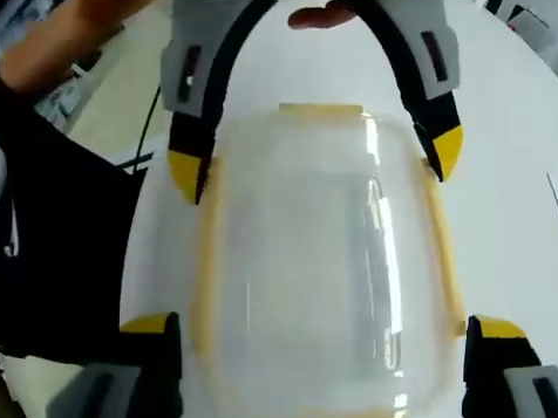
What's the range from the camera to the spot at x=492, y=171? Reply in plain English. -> The range from the camera to the spot at x=492, y=171 is 222 mm.
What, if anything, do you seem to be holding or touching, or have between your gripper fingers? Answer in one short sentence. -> A clear, shiny, rectangular plastic-looking item with yellowish strips along its edges is between the fingers, though firm contact isn't clear.
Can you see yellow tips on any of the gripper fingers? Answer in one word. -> Yes
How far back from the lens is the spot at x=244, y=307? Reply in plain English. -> The distance between the lens and the spot at x=244, y=307 is 191 mm.
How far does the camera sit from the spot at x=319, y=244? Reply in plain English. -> The picture puts the spot at x=319, y=244 at a depth of 208 mm.
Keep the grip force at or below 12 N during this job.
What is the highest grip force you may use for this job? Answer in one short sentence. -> The highest grip force allowed is 12 N.
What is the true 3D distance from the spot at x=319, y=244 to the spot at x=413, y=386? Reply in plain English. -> The spot at x=319, y=244 and the spot at x=413, y=386 are 154 mm apart.
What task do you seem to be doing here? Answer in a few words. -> Handling a clear plastic container or lid.
